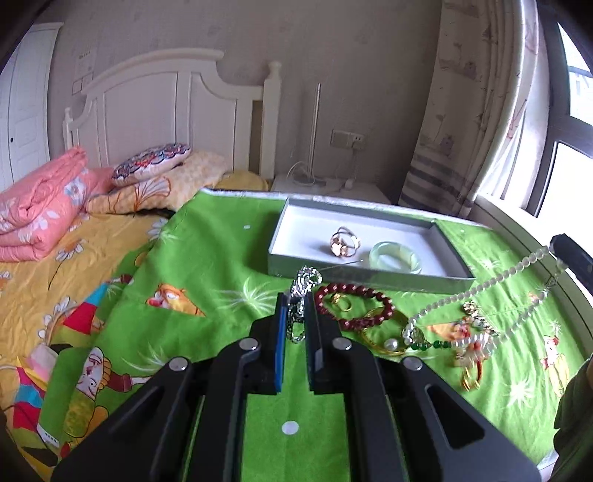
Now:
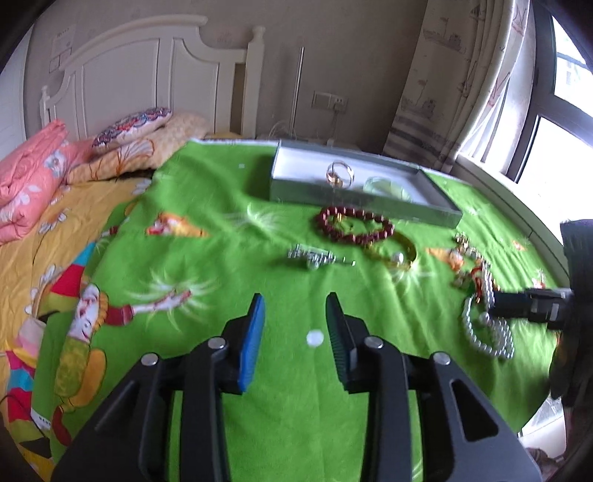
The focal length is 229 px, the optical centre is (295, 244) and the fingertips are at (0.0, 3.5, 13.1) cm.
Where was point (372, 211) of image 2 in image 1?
[374, 287]
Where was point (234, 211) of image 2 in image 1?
[230, 288]
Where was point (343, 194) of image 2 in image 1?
[344, 269]
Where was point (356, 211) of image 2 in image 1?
[357, 288]
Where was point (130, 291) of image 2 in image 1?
[129, 361]
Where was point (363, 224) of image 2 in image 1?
[363, 302]
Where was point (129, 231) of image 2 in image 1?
[131, 297]
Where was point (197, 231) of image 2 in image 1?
[192, 309]
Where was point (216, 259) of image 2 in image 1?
[208, 341]
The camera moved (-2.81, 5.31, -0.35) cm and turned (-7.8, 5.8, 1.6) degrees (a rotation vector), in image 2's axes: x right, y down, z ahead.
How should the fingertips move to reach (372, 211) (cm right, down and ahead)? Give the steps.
Match in image 1: (374, 287)
Lens distortion: too large to triangulate
Depth: about 28.0 cm
Right of the camera: about 9.8 cm
Down from the camera: about -4.2 cm
Offset = (right, down, depth) - fingertips = (9.8, -4.2, 28.0) - (0.0, 3.5, 13.1) = (9.8, -7.7, 14.9) cm
Between the fingers? no
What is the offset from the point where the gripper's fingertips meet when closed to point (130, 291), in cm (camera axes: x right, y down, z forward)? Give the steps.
Match in image 1: (129, 361)
Lens distortion: too large to triangulate
Depth: about 14.8 cm
Right of the camera: about -13.5 cm
Down from the camera: about 3.8 cm
Offset = (right, down, depth) - fingertips = (-13.5, 3.8, 14.8) - (0.0, 3.5, 13.1) = (-13.5, 0.3, 1.7) cm
Between the fingers? no
